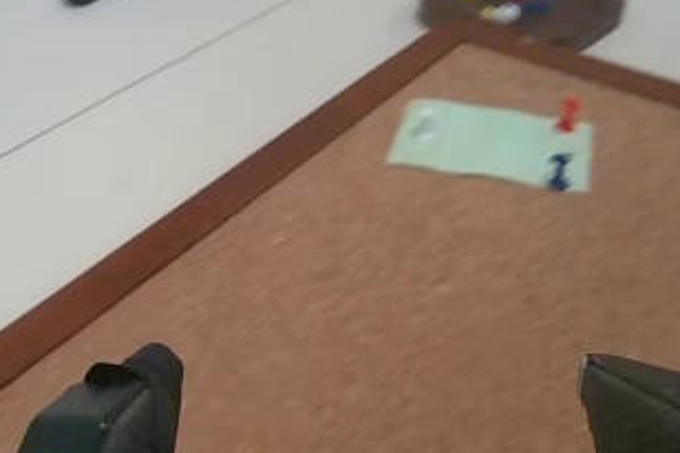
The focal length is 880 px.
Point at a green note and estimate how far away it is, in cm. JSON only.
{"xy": [449, 138], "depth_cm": 34.4}
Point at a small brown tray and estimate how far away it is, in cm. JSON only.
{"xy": [586, 5], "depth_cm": 44.0}
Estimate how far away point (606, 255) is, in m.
0.290
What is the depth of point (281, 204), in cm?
31.2
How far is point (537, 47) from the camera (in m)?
0.401
